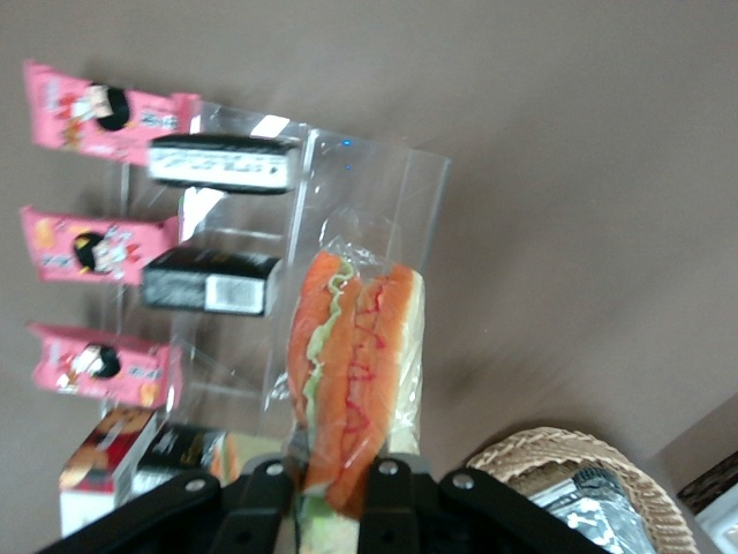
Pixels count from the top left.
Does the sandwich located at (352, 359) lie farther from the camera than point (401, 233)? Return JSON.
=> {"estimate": false}
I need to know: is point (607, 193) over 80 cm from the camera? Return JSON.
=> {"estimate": false}
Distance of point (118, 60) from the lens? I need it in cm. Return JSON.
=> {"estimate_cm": 35.1}
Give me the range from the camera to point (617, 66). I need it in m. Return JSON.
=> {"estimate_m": 0.358}
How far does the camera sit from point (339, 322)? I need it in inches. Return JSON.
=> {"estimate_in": 5.4}
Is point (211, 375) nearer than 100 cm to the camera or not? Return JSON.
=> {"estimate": true}
